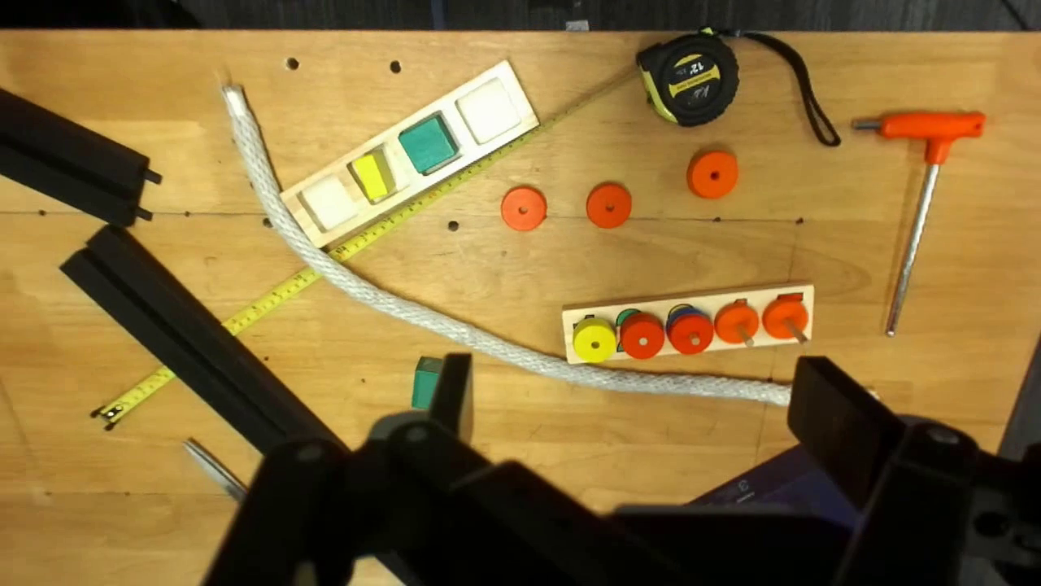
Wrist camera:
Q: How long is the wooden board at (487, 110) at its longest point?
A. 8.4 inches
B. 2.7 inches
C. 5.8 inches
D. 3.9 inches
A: A
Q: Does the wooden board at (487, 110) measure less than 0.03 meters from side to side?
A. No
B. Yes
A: A
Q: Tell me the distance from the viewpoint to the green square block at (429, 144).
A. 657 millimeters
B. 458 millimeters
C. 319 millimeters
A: B
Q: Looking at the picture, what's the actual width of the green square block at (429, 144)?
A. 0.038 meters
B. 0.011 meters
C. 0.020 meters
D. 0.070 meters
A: A
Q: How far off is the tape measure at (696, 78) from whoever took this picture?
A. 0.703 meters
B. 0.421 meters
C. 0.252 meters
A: B
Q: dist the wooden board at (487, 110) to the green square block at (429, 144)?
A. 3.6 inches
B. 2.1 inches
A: B
